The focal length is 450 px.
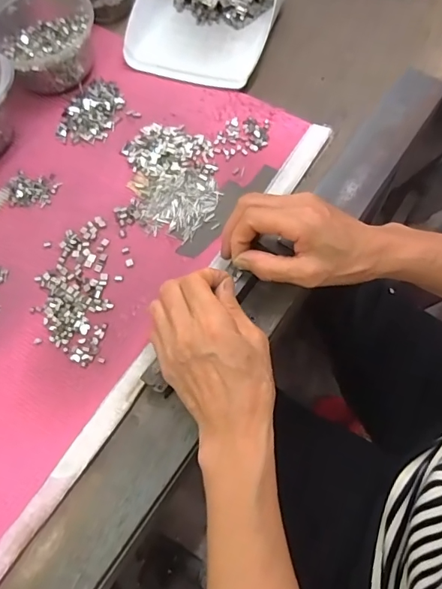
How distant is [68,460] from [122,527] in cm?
6.4

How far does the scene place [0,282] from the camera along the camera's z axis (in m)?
0.405

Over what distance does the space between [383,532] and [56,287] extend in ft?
1.184

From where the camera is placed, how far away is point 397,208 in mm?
1173

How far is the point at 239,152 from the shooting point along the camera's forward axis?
44.3 cm

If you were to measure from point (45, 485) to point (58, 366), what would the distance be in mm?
91

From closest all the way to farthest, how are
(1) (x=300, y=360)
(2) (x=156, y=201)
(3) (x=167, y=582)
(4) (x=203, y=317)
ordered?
(4) (x=203, y=317) → (2) (x=156, y=201) → (3) (x=167, y=582) → (1) (x=300, y=360)

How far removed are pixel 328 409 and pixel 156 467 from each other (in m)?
0.748

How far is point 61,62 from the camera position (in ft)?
1.459

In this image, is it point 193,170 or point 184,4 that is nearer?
point 193,170

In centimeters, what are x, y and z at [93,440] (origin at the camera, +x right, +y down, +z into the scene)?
(-10.0, 11.4, 35.1)

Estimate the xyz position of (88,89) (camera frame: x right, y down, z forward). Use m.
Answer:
(-0.140, -0.216, 0.470)

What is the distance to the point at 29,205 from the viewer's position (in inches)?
16.99

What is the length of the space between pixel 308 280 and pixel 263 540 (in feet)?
0.591

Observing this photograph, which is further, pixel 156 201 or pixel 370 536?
pixel 370 536

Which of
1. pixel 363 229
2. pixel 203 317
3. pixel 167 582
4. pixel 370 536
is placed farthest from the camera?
pixel 167 582

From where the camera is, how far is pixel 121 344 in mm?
380

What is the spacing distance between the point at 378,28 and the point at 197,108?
0.233 m

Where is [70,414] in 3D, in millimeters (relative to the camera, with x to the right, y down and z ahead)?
(-122, 96, 360)

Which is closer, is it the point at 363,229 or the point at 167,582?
the point at 363,229

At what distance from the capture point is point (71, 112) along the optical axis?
0.467 metres

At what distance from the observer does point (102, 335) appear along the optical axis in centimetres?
38.3

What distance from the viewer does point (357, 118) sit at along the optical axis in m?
0.461
